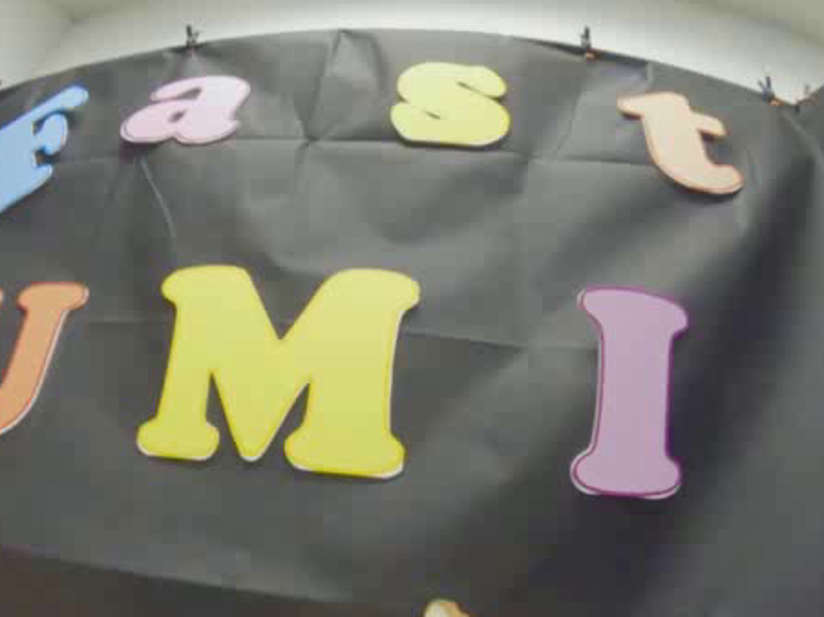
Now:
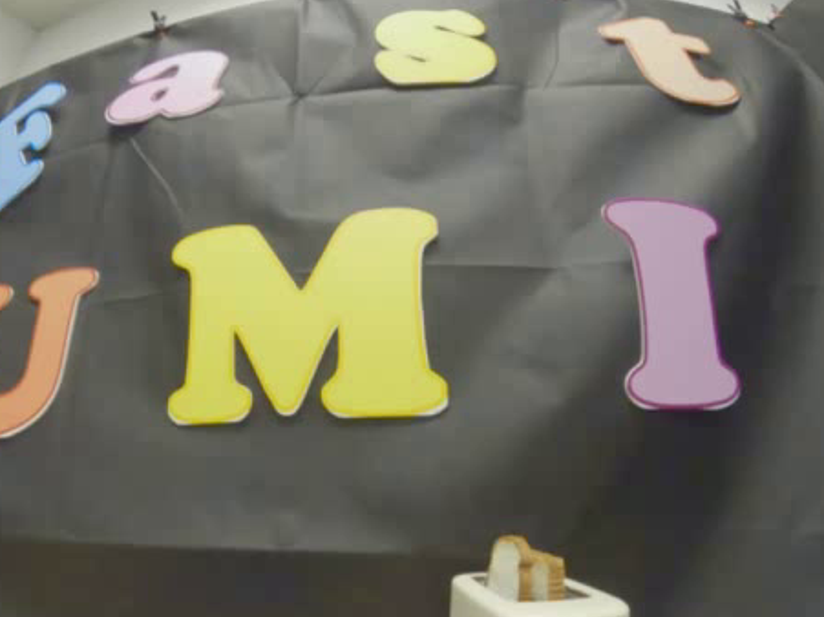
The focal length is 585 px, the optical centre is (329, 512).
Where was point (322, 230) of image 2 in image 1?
[309, 283]
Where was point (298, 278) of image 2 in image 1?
[279, 328]
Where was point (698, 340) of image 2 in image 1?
[648, 432]
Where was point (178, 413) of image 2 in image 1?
[146, 443]
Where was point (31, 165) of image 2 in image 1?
[41, 169]
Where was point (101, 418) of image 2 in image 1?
[72, 437]
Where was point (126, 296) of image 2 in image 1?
[113, 319]
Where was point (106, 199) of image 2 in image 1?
[108, 217]
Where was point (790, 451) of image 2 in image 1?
[720, 541]
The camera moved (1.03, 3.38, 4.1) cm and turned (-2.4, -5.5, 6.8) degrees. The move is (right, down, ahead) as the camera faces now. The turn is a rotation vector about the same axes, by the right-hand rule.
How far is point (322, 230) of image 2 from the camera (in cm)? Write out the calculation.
Same point in image 1: (309, 283)
Lens distortion: too large to triangulate
Estimated depth ~ 67.2 cm
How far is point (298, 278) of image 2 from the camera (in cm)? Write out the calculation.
Same point in image 1: (279, 328)
Lens distortion: too large to triangulate
Estimated depth ~ 67.9 cm
